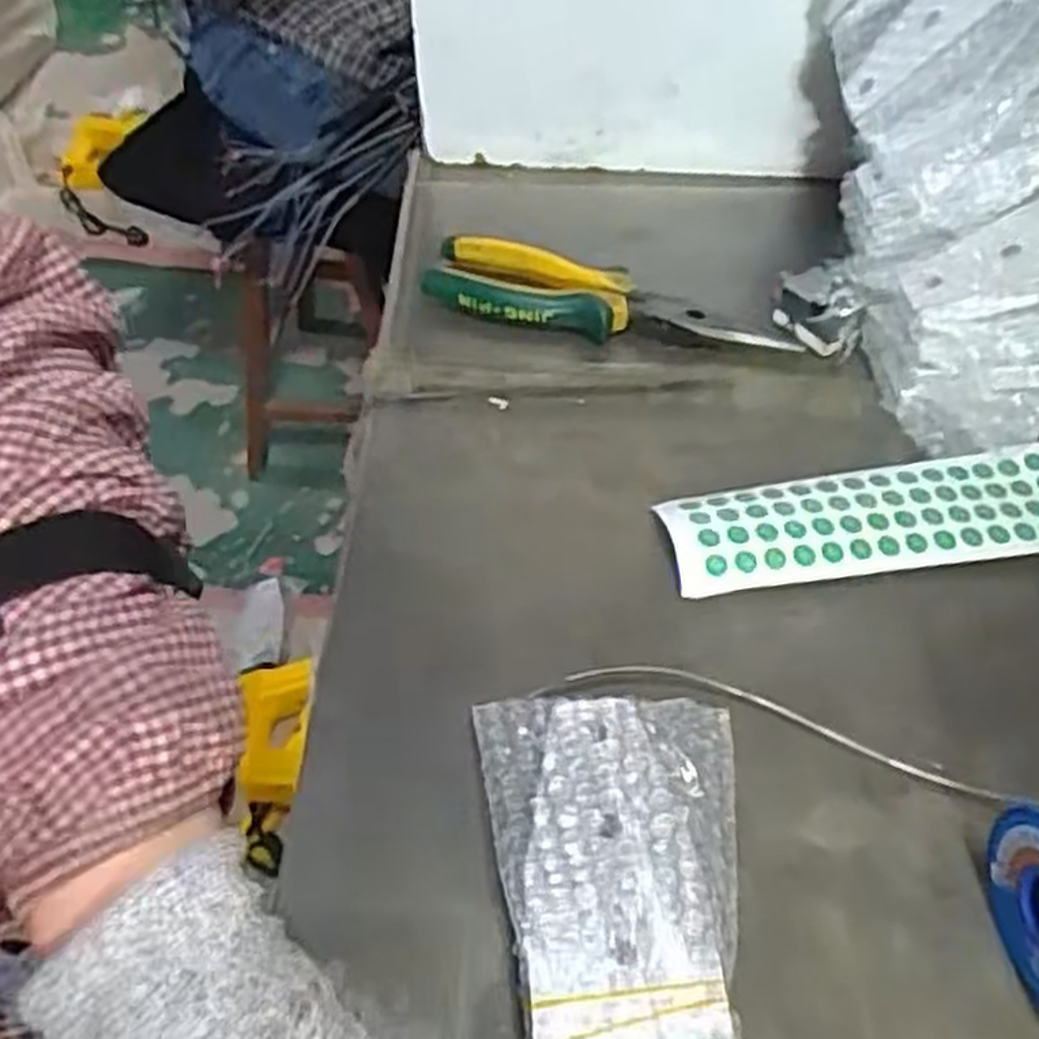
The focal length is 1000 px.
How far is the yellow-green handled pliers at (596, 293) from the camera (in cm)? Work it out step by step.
Opposite edges: (427, 268), (818, 353)
True span parallel to the image plane ≈ 21.1 cm
Span in pixels = √((818 − 427)² + (353 − 268)²) = 400 px
Distance from the camera = focal length × true span ÷ span in pixels = 1000 × 21.1 ÷ 400 = 52.8 cm
